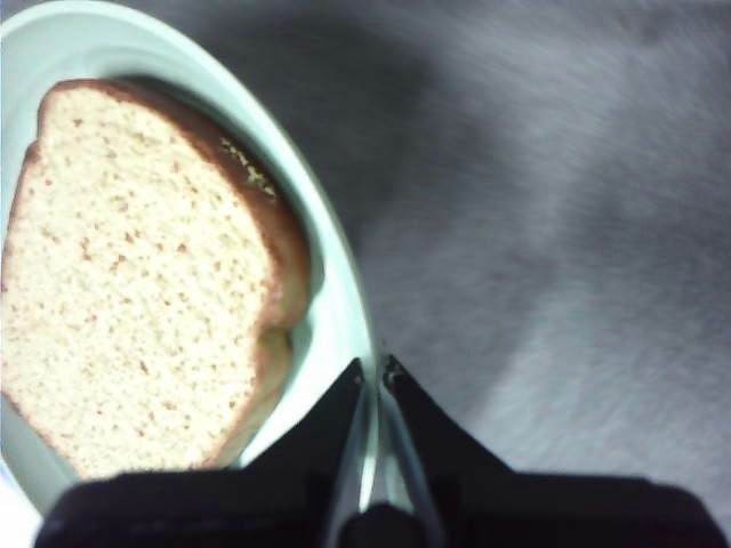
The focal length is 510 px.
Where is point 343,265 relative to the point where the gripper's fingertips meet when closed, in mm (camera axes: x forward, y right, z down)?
(-19, -7, -27)

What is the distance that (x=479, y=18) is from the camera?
172mm

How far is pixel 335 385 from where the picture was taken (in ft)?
0.369

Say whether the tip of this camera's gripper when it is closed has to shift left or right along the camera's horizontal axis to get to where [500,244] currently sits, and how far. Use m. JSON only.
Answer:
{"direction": "right", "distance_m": 0.043}

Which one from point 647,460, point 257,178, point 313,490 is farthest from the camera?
point 647,460

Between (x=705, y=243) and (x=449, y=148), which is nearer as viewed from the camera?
(x=705, y=243)

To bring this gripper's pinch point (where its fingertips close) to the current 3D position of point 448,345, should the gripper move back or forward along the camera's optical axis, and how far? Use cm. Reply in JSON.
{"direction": "forward", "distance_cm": 5.1}

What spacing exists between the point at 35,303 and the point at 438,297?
13.8cm

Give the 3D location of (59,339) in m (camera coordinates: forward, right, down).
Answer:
(0.175, -0.106, 0.023)

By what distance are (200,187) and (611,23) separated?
132 mm

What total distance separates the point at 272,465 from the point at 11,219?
0.486 ft

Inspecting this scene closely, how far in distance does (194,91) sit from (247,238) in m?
0.045

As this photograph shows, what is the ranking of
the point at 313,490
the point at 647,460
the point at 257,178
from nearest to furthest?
the point at 313,490
the point at 257,178
the point at 647,460

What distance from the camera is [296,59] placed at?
19.8 cm

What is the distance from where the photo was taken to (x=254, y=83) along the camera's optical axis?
205 mm

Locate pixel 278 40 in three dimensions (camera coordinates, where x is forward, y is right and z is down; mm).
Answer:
(200, -37, -90)

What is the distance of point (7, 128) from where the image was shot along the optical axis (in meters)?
0.171

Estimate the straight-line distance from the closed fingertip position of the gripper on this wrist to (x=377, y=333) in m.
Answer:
0.061

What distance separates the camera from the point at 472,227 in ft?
0.585

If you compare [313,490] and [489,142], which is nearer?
[313,490]

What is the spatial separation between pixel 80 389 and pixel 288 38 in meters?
0.148

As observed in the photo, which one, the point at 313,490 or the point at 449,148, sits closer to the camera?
the point at 313,490

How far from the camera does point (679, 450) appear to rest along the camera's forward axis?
16.0 centimetres

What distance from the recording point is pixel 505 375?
0.178 m

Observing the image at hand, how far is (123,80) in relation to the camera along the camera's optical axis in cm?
15.3

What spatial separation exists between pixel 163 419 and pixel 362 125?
12.2cm

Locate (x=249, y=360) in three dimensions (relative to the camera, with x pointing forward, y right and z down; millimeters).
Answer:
(146, -35, 25)
